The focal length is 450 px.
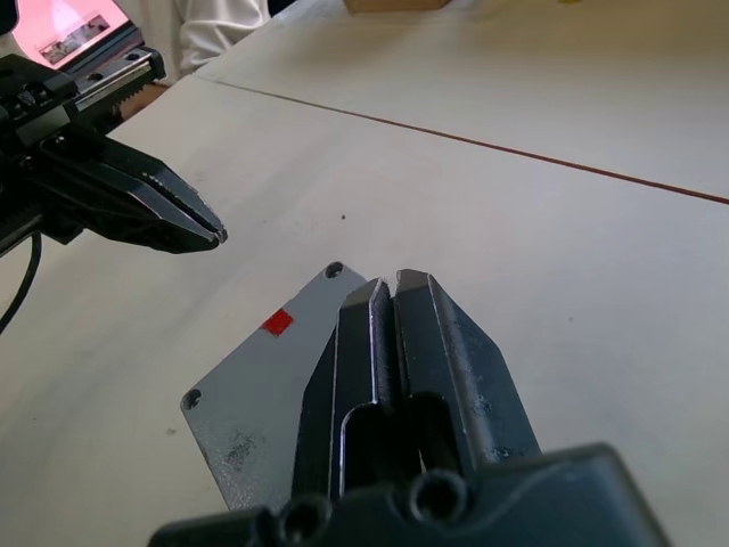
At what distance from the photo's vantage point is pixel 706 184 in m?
0.200

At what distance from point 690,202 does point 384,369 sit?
7.88 inches

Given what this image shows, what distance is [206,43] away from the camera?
2.132ft

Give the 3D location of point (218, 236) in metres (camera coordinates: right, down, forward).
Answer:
(-0.052, -0.012, 0.159)

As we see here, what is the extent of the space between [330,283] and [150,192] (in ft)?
0.233

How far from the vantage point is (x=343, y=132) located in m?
0.327

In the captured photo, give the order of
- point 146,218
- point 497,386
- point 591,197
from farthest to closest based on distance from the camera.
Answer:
point 591,197
point 146,218
point 497,386

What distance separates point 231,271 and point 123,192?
0.117m

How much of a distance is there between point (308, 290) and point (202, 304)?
0.134 m

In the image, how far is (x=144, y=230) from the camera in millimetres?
158

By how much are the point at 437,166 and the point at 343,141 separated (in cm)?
8.4

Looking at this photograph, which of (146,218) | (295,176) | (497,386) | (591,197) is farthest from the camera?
(295,176)

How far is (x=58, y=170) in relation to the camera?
0.156 meters

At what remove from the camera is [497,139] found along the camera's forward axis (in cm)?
27.0

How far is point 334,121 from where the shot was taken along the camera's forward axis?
1.130 ft

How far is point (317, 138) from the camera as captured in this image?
1.093ft

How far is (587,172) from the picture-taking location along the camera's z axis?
0.755 ft

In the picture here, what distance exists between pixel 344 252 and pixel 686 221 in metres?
0.158

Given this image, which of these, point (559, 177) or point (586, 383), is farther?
point (559, 177)

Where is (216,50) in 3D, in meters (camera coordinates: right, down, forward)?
(-0.211, -0.314, 0.630)

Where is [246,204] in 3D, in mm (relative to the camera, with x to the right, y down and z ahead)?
(-80, -45, 300)

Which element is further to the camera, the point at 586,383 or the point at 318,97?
the point at 318,97

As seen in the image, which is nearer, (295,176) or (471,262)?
(471,262)
